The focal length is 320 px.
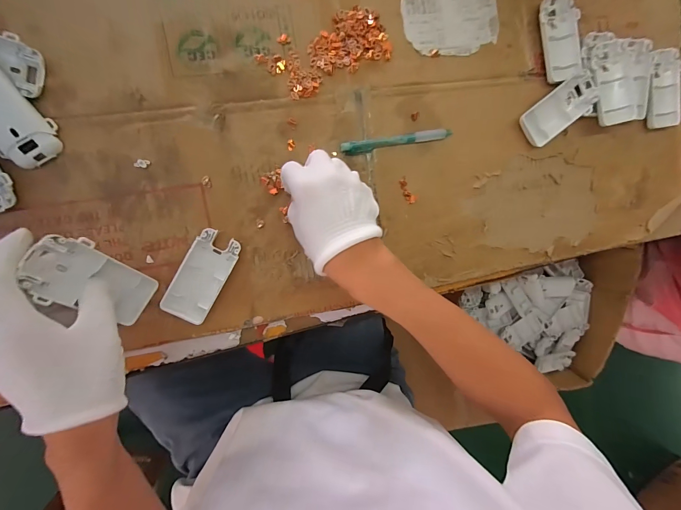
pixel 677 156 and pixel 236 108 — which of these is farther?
pixel 677 156

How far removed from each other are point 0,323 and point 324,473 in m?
0.283

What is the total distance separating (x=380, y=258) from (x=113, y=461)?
265mm

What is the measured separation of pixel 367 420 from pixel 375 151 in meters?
0.299

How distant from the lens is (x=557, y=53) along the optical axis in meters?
0.380

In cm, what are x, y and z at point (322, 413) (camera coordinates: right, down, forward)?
(-2.0, 18.4, 37.4)

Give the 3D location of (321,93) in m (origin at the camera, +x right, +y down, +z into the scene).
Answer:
(-0.020, -0.173, 0.345)

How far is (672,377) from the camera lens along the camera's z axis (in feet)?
4.468

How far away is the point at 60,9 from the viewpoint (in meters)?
0.296

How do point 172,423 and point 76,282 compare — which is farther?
point 172,423

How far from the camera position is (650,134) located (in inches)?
16.79

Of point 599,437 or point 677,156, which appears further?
point 599,437

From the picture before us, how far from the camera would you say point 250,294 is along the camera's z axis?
355mm

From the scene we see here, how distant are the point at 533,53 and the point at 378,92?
0.202 meters

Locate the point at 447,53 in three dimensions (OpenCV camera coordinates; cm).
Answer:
(12.3, -23.1, 36.9)

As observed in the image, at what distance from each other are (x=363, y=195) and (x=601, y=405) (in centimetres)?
162.7

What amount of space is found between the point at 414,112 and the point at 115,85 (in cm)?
30.5

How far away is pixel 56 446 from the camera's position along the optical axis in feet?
0.736

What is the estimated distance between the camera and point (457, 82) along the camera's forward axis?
0.372 metres

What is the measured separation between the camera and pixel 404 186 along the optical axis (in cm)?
37.2

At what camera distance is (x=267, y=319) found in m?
0.359

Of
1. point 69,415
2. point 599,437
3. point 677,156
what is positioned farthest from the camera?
point 599,437

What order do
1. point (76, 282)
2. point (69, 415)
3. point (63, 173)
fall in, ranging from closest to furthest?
point (69, 415) < point (76, 282) < point (63, 173)
